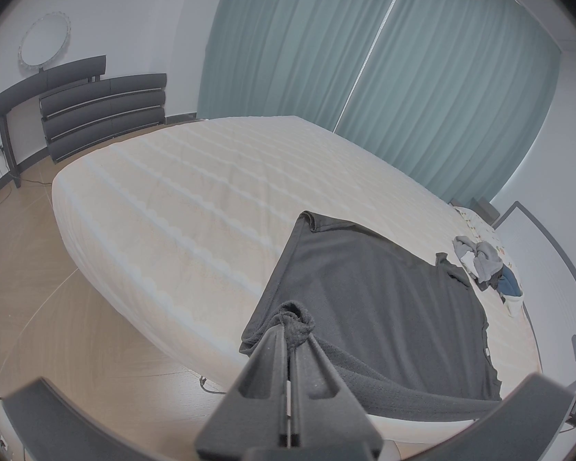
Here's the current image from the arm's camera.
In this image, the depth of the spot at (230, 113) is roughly 172 centimetres.
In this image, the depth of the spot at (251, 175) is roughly 39 centimetres.
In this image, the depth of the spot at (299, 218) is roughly 34 centimetres.
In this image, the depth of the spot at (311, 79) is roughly 127 centimetres.
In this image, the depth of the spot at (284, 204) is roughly 36 centimetres.
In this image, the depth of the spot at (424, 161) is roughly 128 centimetres.
